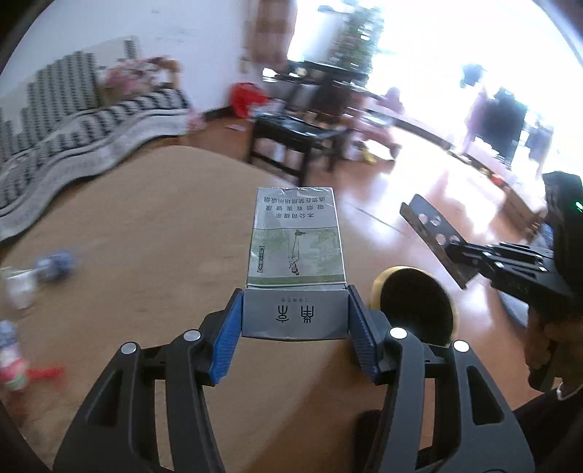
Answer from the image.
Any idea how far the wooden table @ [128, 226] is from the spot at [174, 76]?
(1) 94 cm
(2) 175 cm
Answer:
1
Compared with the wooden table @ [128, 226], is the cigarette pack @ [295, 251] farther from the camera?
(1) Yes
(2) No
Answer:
2
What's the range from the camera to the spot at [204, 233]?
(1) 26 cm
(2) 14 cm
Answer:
1
